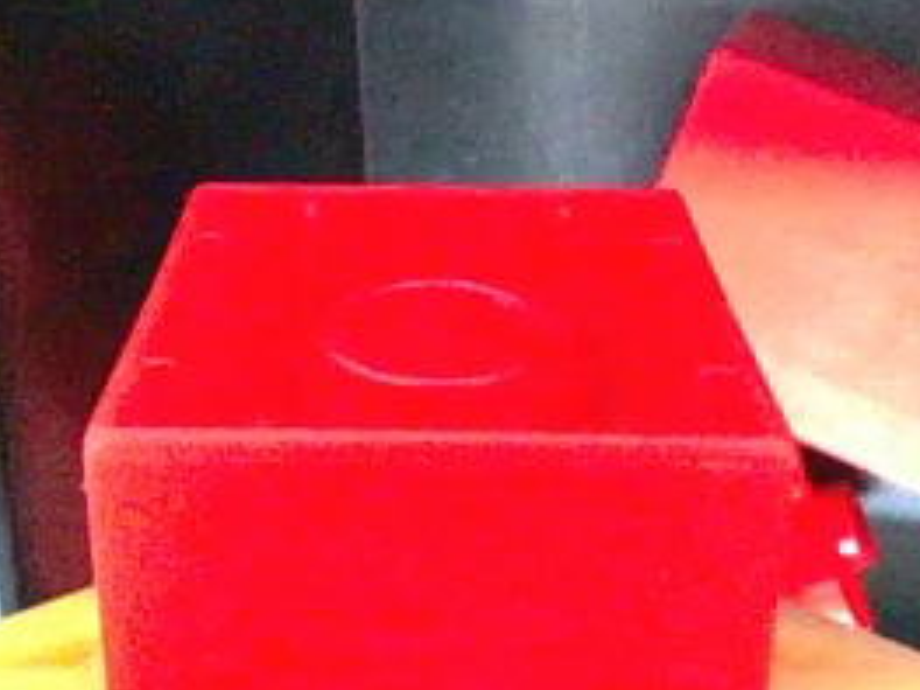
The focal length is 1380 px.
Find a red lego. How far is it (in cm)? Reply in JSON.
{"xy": [463, 520], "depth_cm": 6.0}
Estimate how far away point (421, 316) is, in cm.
6.8
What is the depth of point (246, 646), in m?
0.06
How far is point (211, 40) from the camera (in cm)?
13.6
